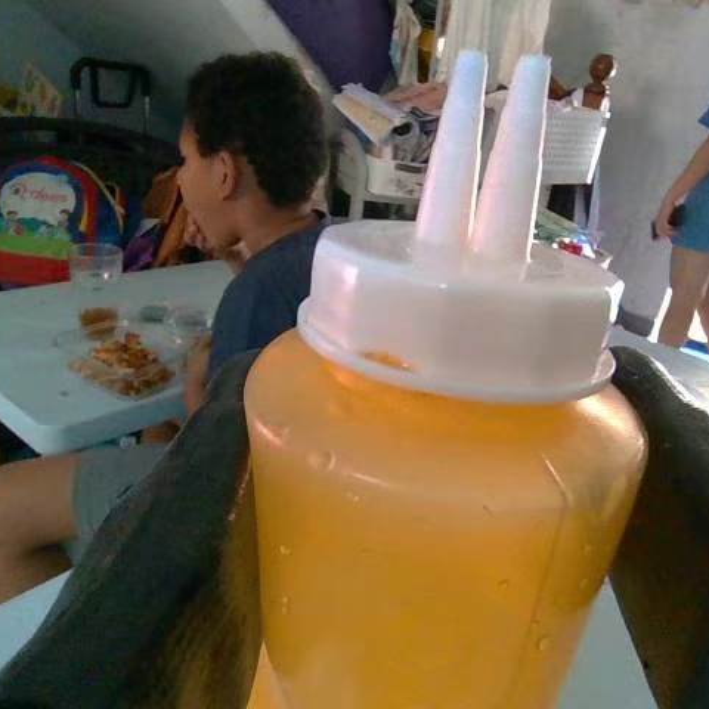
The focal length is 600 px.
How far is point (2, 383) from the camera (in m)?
0.839
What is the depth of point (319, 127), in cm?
78.7
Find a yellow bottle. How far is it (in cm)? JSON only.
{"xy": [449, 446], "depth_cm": 5.9}
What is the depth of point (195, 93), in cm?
75.8
